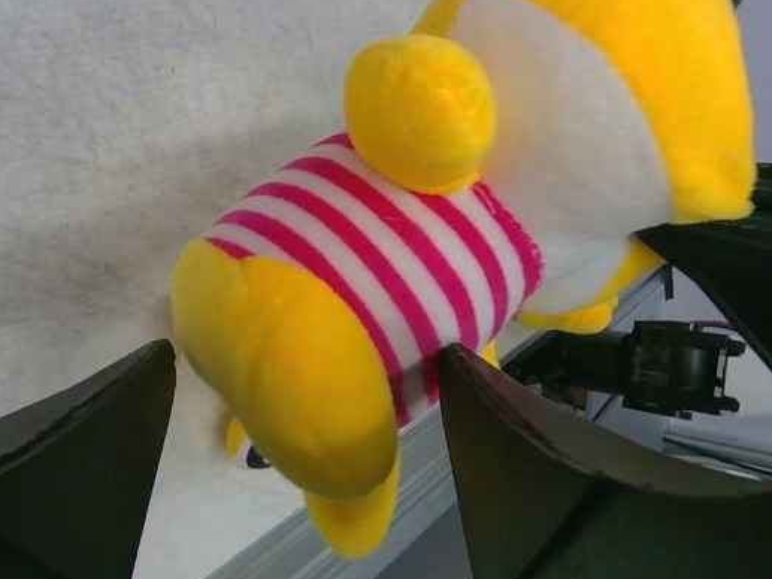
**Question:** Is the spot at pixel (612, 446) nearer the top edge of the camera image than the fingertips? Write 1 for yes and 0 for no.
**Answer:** 0

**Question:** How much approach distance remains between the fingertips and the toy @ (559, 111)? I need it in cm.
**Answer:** 2.7 cm

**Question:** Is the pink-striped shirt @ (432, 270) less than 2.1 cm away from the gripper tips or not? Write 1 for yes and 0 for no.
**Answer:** 0

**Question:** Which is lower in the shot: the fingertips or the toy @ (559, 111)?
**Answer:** The fingertips

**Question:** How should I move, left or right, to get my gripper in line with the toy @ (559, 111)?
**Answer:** Right

